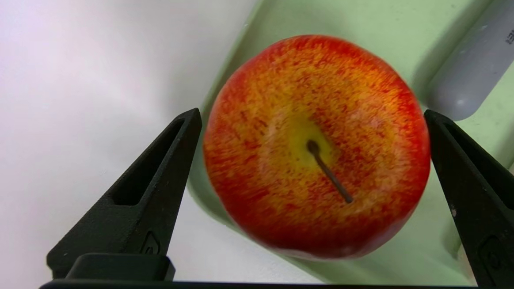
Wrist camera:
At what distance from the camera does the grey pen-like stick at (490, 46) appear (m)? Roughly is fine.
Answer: About 0.12 m
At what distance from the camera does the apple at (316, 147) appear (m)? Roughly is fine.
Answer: About 0.09 m
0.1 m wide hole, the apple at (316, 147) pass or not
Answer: Yes
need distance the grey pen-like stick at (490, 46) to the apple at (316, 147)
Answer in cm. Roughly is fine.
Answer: About 9 cm
